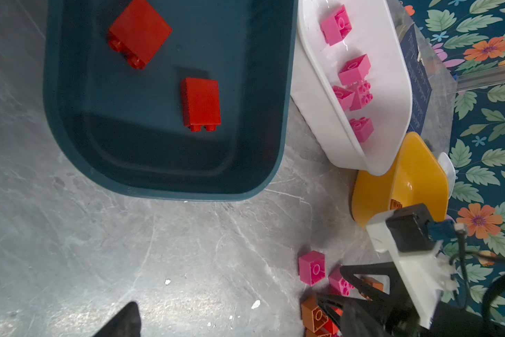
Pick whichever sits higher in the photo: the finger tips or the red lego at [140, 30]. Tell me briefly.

The red lego at [140, 30] is higher in the photo.

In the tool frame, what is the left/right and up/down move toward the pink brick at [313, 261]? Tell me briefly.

You'd move 8.6 cm right and 13.8 cm down.

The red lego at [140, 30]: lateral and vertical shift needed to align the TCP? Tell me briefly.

Correction is 8.3 cm left and 10.4 cm up.

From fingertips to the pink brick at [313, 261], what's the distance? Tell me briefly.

That's about 23.2 cm.

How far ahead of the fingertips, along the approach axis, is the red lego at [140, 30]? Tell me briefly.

Something like 14.7 cm.

